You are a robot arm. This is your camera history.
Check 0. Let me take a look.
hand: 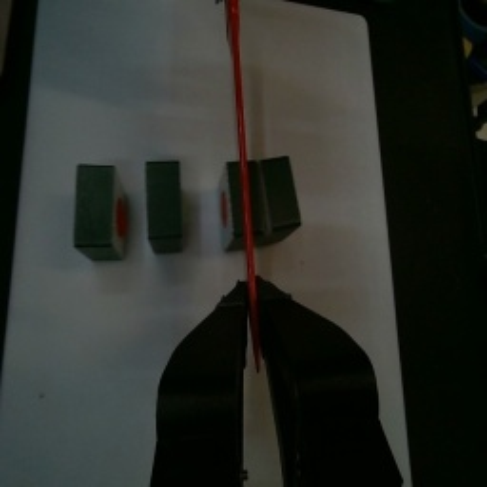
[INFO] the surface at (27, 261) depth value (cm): 17.9
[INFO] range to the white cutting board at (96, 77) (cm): 20.8
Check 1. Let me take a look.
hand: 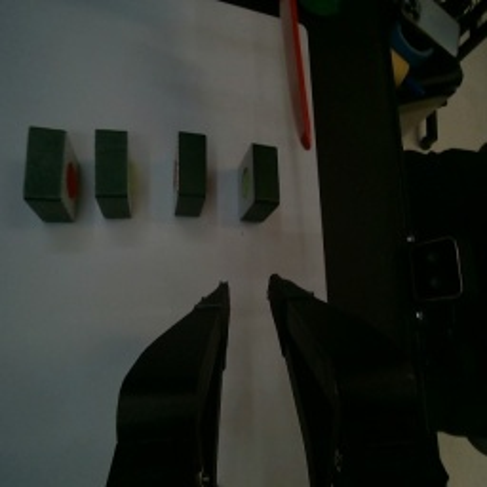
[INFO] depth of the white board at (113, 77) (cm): 22.4
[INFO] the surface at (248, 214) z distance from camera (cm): 21.8
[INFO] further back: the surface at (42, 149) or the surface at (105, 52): surface at (105, 52)
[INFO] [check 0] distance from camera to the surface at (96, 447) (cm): 16.7
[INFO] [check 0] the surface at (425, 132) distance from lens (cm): 24.5
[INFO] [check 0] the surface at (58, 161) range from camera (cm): 19.4
